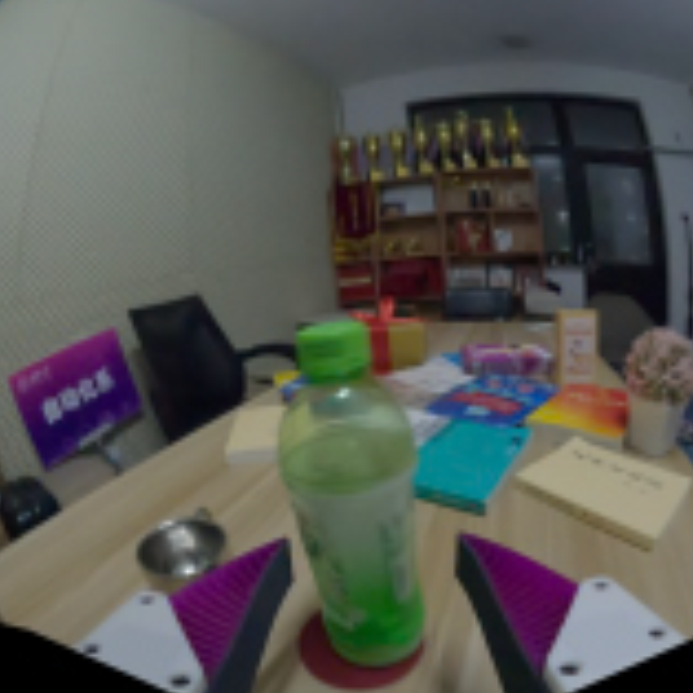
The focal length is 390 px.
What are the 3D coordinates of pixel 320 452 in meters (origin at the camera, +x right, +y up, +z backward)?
(-0.010, -0.039, -0.139)

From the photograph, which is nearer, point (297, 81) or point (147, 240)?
point (147, 240)

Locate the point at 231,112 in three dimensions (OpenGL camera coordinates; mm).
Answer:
(-782, 1580, -2133)

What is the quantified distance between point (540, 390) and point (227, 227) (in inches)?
81.95

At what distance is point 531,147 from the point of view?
9.401 ft

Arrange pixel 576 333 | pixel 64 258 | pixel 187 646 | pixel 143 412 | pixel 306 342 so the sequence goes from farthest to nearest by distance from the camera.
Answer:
pixel 143 412, pixel 64 258, pixel 576 333, pixel 306 342, pixel 187 646

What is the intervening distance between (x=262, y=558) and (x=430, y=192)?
11.318ft

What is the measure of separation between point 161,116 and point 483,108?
2780 mm

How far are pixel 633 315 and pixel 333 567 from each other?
124.18 inches

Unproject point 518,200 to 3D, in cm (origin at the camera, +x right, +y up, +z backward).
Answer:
(142.6, 128.2, -288.7)

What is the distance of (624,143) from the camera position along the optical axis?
2473 millimetres

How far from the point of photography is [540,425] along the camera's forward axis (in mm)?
481

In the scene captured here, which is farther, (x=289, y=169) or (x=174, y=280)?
(x=289, y=169)

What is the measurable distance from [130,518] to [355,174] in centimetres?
346.9

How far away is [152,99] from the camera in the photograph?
1.555 metres

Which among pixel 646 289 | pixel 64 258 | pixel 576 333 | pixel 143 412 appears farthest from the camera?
pixel 646 289

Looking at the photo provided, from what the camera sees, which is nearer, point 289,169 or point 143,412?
point 143,412

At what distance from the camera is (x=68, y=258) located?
129.9cm

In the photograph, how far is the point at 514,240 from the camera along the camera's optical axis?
2994 millimetres

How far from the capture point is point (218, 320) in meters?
2.173

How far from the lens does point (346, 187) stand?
327.8cm

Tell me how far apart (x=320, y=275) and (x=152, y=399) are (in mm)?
1977

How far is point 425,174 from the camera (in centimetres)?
301.5
